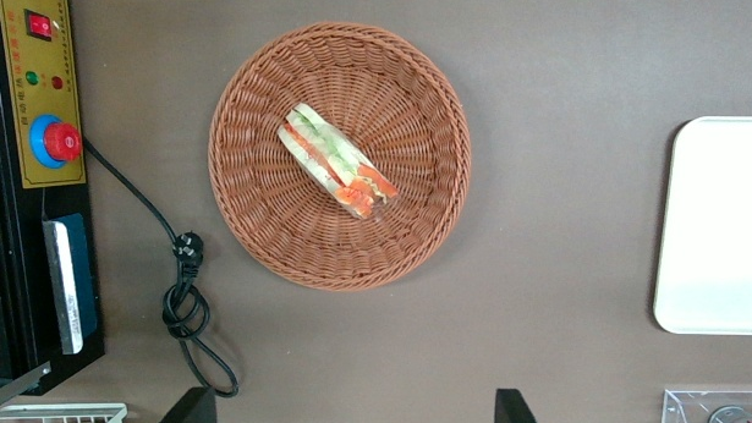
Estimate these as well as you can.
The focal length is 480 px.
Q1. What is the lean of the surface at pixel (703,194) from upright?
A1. approximately 89 deg

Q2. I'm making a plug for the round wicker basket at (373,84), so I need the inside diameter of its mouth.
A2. approximately 10.8 inches

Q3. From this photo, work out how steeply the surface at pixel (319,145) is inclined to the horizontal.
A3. approximately 42 deg

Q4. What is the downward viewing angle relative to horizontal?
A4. approximately 82 deg

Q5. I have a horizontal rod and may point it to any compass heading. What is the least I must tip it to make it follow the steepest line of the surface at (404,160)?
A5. approximately 4 deg

